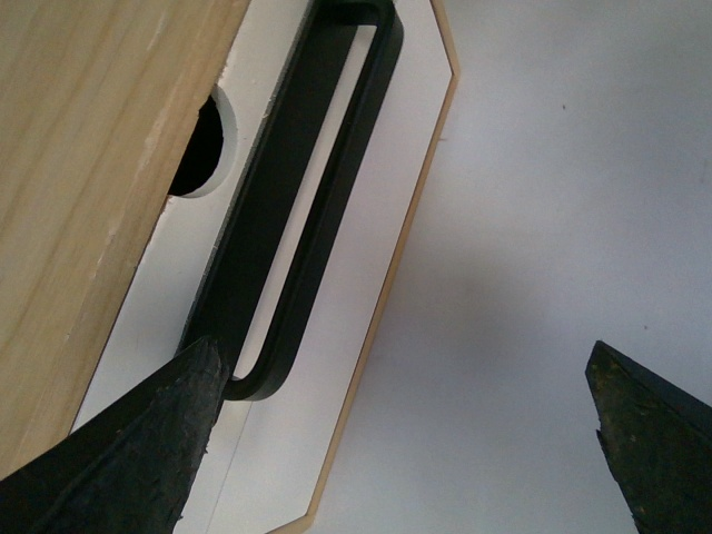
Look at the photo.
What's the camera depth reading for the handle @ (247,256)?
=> approximately 6.4 inches
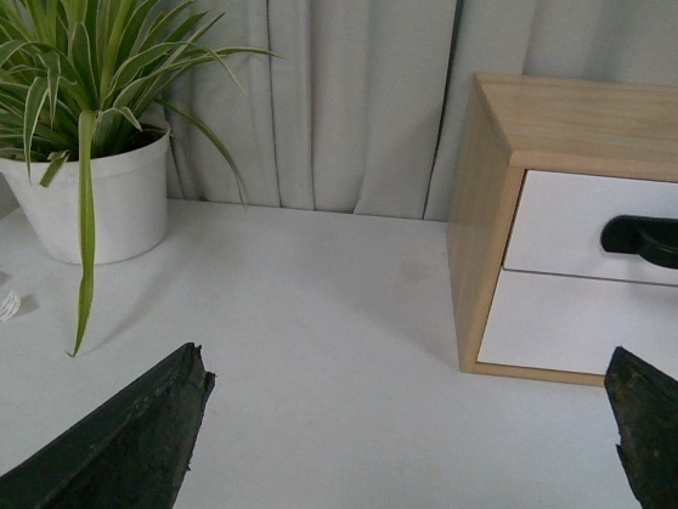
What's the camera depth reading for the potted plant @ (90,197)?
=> approximately 16.4 inches
